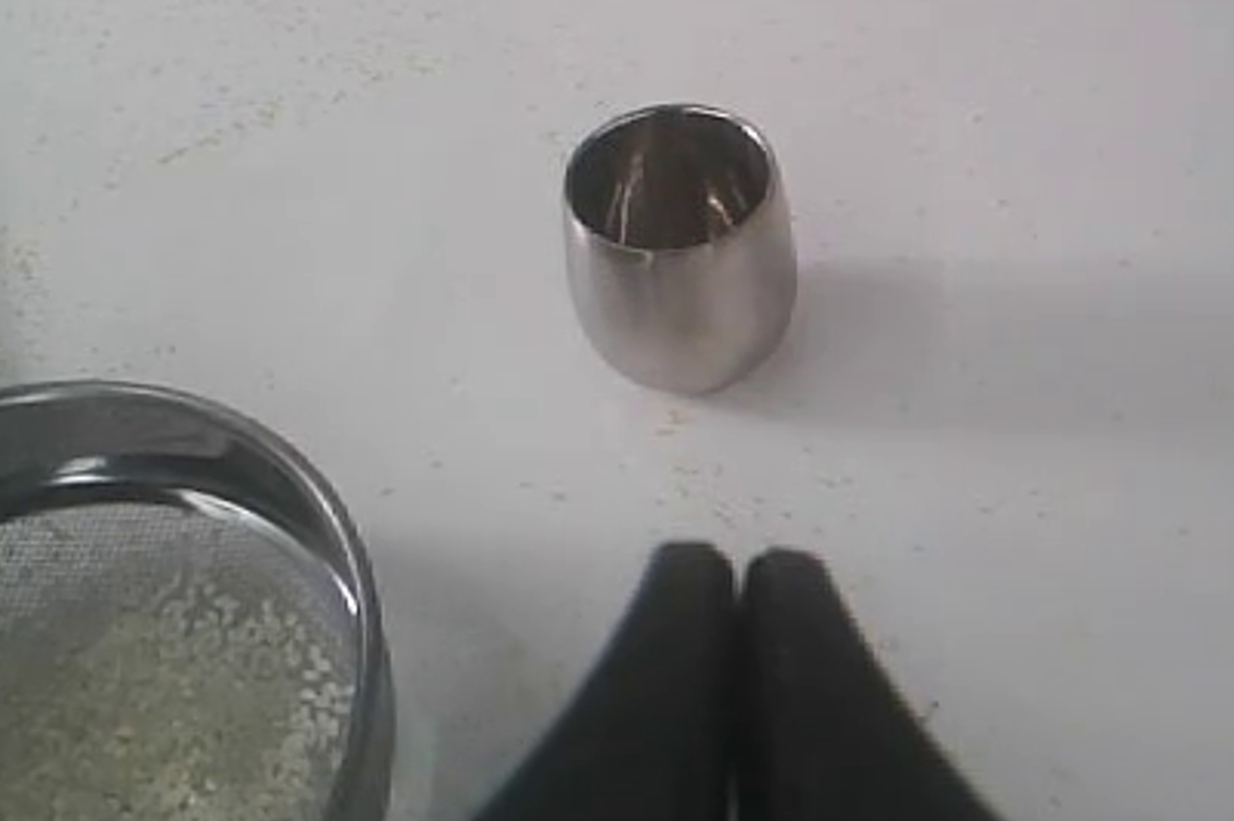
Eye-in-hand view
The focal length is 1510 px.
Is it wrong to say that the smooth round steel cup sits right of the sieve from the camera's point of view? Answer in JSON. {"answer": "no"}
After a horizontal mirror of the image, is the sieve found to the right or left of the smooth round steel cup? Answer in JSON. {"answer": "right"}
